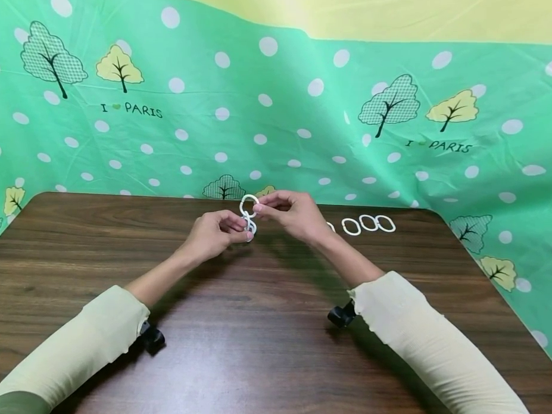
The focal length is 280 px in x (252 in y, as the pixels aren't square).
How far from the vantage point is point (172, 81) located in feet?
1.446

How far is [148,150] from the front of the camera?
551 mm

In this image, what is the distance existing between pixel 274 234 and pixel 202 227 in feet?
0.630

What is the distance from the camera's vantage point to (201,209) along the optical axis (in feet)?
2.127

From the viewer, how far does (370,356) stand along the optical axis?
46.6 cm

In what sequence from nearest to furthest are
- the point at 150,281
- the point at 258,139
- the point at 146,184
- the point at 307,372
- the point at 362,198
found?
the point at 150,281 → the point at 307,372 → the point at 258,139 → the point at 146,184 → the point at 362,198

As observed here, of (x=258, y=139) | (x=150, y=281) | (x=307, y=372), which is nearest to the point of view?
(x=150, y=281)

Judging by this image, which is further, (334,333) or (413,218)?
(413,218)

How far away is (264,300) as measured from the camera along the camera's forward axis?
0.501m

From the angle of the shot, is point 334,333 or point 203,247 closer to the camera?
point 203,247

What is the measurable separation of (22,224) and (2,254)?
87 mm

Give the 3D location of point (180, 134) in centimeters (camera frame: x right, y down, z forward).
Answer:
(-18.8, -15.8, 52.3)

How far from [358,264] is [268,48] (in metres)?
0.352

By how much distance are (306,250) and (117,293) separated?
370 mm

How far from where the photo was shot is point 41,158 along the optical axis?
528 millimetres

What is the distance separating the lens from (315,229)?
44.6cm

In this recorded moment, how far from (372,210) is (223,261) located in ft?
1.391

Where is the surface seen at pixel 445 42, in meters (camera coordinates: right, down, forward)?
(0.250, -0.274, 0.464)

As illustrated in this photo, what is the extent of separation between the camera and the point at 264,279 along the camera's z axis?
53.4 centimetres

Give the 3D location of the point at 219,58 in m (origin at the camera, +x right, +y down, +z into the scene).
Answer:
(-0.088, -0.259, 0.425)

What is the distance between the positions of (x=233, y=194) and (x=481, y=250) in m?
0.533

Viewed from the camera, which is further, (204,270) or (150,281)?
(204,270)

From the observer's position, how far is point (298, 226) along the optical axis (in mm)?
457
